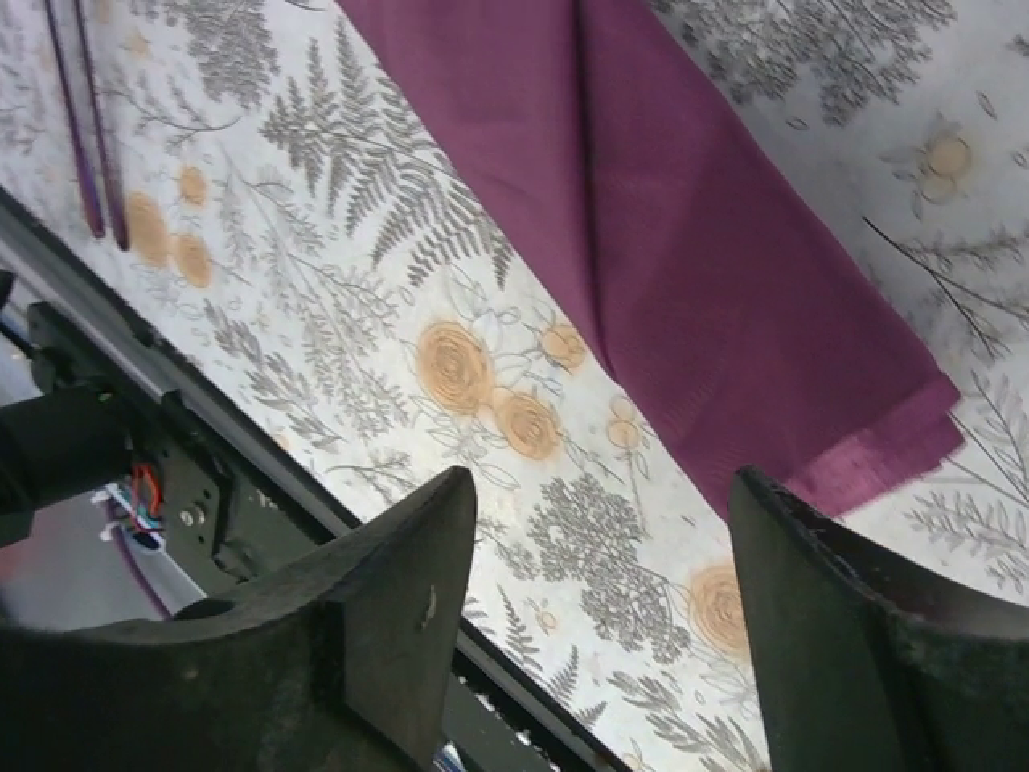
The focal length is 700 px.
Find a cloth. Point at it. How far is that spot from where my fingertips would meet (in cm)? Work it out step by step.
Where the fingertips would meet: pixel (600, 479), depth ≈ 14.9 cm
Cloth: pixel (770, 365), depth ≈ 18.4 cm
Ahead = object depth − fingertip depth = 18.4 − 14.9 = 3.5 cm
Right of the fingertips ≈ 4.5 cm
Down from the fingertips ≈ -2.6 cm
Total distance = √(ahead² + right² + down²) = √(3.5² + 4.5² + (-2.6)²) = 6.3 cm
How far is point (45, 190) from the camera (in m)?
0.410
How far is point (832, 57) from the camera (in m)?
0.184
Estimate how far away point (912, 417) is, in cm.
16.2
